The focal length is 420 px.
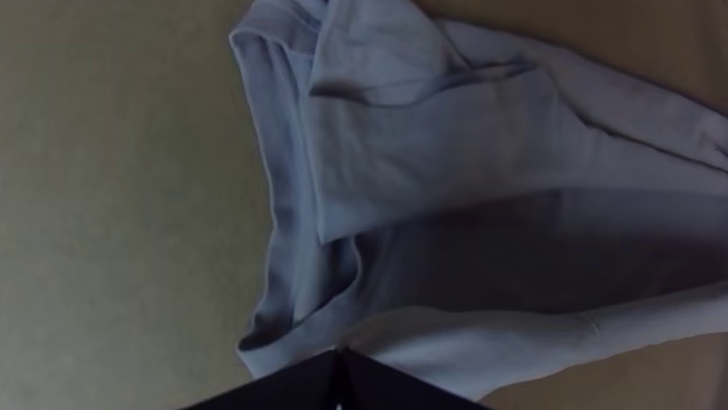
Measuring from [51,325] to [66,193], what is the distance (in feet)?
0.26

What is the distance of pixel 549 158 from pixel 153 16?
0.26m

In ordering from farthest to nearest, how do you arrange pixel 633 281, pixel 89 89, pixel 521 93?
pixel 633 281 > pixel 521 93 > pixel 89 89

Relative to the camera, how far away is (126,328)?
20.7cm

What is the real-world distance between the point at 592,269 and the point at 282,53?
26.2 cm

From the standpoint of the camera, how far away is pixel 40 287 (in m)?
0.19

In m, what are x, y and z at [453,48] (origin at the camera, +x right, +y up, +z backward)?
(0.055, 0.097, -0.243)

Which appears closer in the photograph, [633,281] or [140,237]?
[140,237]

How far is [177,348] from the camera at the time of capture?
0.706ft

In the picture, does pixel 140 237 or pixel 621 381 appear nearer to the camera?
pixel 140 237

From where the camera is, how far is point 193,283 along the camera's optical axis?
0.719 feet

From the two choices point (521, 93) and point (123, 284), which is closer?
point (123, 284)

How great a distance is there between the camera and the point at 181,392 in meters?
0.21

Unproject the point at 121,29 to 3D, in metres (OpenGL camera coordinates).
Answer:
(-0.142, 0.110, -0.207)

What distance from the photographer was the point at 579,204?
280mm

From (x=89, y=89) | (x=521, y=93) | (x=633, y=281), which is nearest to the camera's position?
(x=89, y=89)

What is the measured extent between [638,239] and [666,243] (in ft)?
0.16

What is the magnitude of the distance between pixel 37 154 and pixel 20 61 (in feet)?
0.22

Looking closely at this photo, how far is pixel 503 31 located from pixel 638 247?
205 mm

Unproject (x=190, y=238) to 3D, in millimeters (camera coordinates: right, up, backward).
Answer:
(-95, -17, -219)

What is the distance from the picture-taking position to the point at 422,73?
0.743 ft

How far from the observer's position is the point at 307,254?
227 millimetres

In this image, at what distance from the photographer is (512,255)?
0.26 metres
